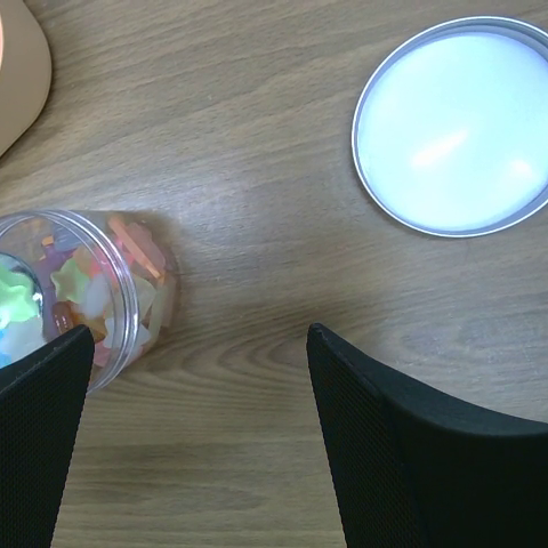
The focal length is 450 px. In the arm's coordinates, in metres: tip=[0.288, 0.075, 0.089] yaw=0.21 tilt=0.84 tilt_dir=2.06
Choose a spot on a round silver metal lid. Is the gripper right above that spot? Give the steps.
Round silver metal lid: at (465, 139)
Going straight down, the gripper lands at: (249, 304)
Offset right in the picture ≈ 0.094 m
Offset up in the picture ≈ 0.072 m
Picture right, in the arm's axes = (cos(yaw), sin(yaw)) = (cos(0.21), sin(0.21)) = (0.978, 0.208)
Picture up, in the arm's axes = (-sin(yaw), cos(yaw)) = (-0.208, 0.978)
Move = offset right × picture right + offset up × picture up = 0.094 × (0.978, 0.208) + 0.072 × (-0.208, 0.978) = (0.077, 0.090) m
Target = tip + move = (0.288, 0.075) + (0.077, 0.090) = (0.365, 0.165) m
Distance to move = √(0.077² + 0.090²) = 0.118 m
Lined up (within 0.02 m)? 0.118 ≥ 0.02, so no
